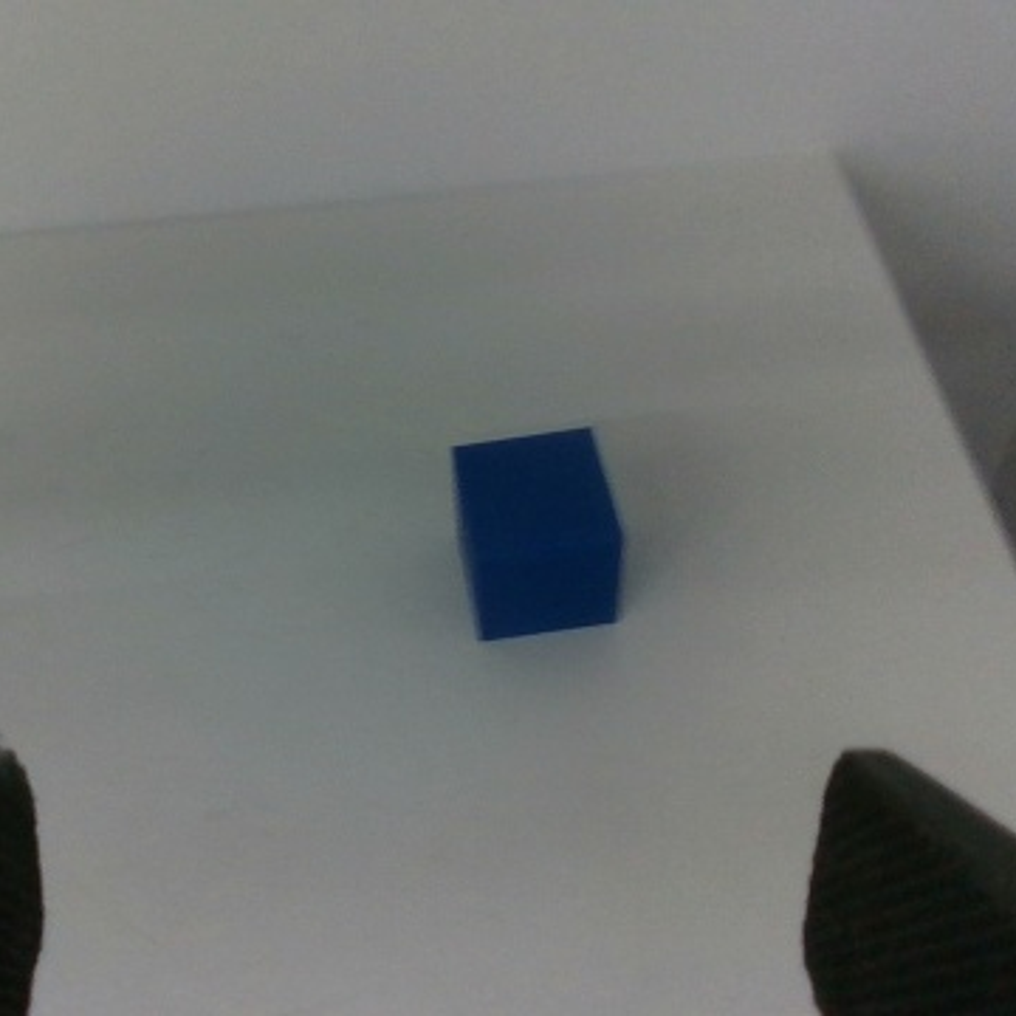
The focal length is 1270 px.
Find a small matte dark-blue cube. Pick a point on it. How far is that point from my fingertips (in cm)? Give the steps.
Where the fingertips would meet: at (427, 845), depth ≈ 11.9 cm
Small matte dark-blue cube: at (540, 534), depth ≈ 41.2 cm
Ahead = object depth - fingertip depth = 41.2 - 11.9 = 29.3 cm
Right of the fingertips ≈ 5.3 cm
Down from the fingertips ≈ -2.2 cm
Straight-line distance = √(ahead² + right² + down²) = √(29.3² + 5.3² + (-2.2)²) = 29.9 cm
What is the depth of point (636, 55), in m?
0.59
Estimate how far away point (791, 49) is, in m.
0.58
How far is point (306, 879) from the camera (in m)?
0.41
